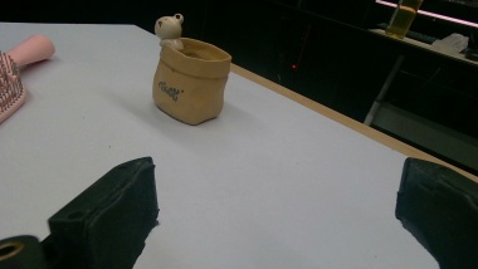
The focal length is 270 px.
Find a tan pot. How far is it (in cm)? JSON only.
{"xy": [191, 81], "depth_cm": 28.2}
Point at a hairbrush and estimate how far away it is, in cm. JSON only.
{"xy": [8, 76], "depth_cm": 25.7}
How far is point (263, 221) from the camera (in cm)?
21.4
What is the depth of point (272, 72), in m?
1.723
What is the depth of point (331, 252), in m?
0.205
